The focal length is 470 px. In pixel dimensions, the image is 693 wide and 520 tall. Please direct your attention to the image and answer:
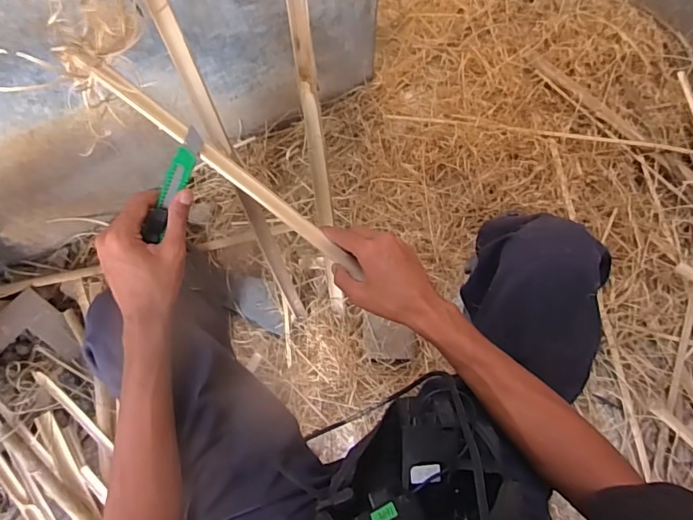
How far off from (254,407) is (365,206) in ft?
1.856

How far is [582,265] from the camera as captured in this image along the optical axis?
1.666 ft

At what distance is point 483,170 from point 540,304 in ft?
1.965

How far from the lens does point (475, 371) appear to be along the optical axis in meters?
0.494

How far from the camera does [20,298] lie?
3.305 ft

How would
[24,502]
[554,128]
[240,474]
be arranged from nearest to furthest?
[240,474] → [24,502] → [554,128]

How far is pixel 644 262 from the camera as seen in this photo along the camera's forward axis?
1.002 meters

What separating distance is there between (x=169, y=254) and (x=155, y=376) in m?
0.126

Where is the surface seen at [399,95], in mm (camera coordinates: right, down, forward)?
(132, -409, 1163)

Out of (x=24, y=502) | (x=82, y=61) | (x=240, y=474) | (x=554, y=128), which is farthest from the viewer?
(x=554, y=128)

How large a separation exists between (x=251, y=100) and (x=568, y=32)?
30.62 inches

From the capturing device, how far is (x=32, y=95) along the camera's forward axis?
0.729 meters

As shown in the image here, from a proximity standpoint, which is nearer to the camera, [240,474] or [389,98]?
[240,474]

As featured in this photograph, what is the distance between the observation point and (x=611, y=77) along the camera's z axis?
3.530 ft

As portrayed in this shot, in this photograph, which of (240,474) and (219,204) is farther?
(219,204)

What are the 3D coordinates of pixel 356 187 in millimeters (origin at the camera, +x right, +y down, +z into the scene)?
(23, -166, 1067)

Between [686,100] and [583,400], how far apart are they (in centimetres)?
68.8

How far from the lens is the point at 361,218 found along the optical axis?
1024 mm

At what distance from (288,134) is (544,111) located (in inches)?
23.44

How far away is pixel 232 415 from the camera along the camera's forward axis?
0.570 meters

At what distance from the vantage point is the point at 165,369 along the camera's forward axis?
48.6cm

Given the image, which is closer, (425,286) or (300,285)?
(425,286)

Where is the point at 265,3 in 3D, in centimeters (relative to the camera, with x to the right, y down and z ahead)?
(-13.8, -43.7, 79.8)
